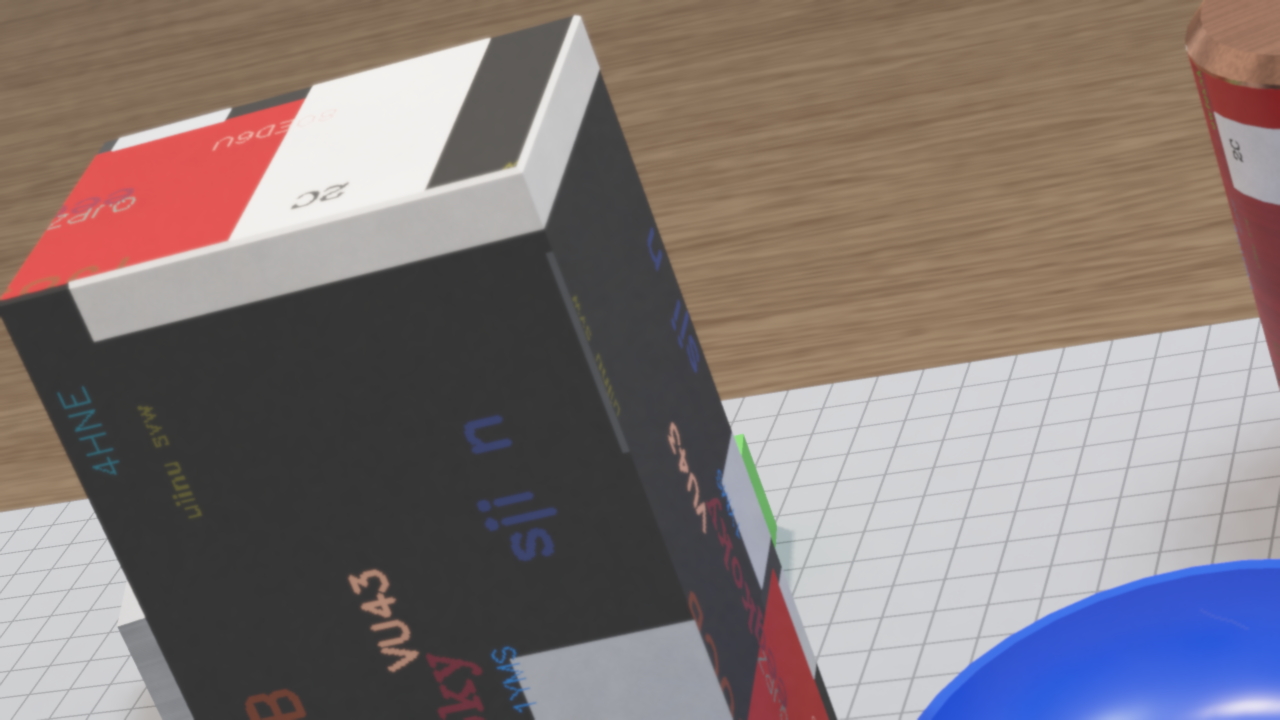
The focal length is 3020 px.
Seen from the camera, pixel <428, 43> lies at a depth of 3.74 metres.
The camera sees pixel <833, 548> at a depth of 0.68 metres.
The camera is separated from pixel <920, 550> by 0.66 metres.
When pixel <220, 409> and pixel <1209, 465> are compared by camera distance, the farther is pixel <1209, 465>.
